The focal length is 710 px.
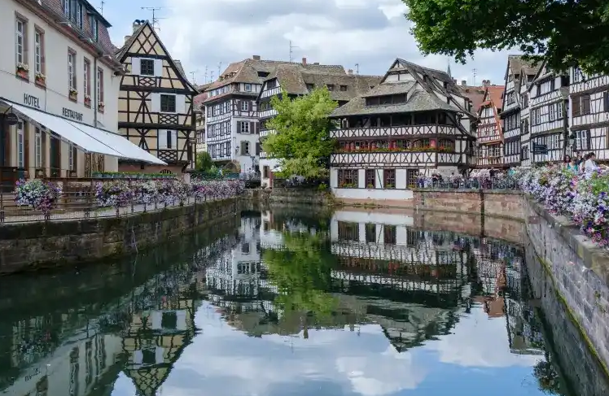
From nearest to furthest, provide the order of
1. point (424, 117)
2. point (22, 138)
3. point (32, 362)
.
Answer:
point (32, 362)
point (22, 138)
point (424, 117)

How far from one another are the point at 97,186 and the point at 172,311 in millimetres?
8016

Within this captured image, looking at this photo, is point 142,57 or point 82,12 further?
point 142,57

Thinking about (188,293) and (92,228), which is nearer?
(188,293)

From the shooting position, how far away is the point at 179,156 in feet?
156

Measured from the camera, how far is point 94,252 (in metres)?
19.9

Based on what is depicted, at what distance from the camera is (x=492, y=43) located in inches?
725

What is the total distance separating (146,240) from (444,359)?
14.8 meters

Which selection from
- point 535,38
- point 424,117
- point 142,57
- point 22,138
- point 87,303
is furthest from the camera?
point 424,117

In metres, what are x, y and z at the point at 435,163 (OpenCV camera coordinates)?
(10.26, -2.68, 55.92)

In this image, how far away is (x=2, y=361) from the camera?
1047 centimetres

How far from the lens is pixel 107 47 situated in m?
35.2

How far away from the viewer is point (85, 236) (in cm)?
1956

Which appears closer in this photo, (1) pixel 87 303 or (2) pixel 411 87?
(1) pixel 87 303

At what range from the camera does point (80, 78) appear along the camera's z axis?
1200 inches

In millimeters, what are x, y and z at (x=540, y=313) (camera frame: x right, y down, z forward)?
(4935, 2421, 14882)

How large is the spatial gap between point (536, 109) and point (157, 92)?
28586 millimetres

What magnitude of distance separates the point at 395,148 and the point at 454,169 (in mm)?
5054

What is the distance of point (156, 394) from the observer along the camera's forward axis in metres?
9.22

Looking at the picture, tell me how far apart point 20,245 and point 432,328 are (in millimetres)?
10232

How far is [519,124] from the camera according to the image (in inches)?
2416

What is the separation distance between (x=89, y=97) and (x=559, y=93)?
32.9 m

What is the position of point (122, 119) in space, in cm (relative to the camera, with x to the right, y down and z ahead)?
(-1186, -515, 4656)
